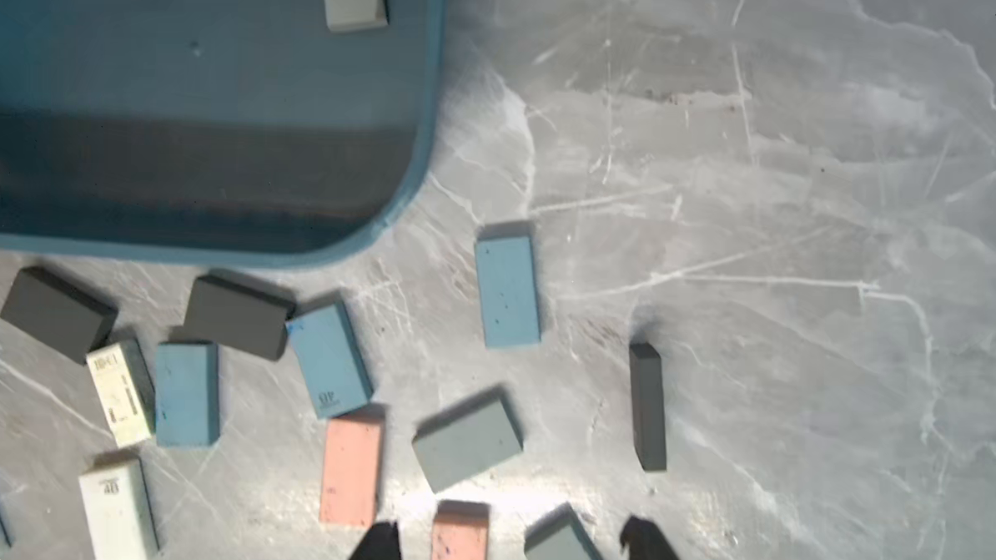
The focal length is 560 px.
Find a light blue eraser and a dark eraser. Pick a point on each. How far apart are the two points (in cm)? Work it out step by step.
Light blue eraser: at (183, 361), depth ~ 25.3 cm
Dark eraser: at (50, 310), depth ~ 25.5 cm
Difference across the image ~ 6.6 cm
Depth difference = 25.5 - 25.3 = 0.2 cm
Distance = sqrt(difference across the image**2 + depth difference**2) = sqrt(6.6**2 + 0.2**2) = 6.6 cm
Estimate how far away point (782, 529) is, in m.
0.255
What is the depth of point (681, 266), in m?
0.252
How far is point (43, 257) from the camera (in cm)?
26.4
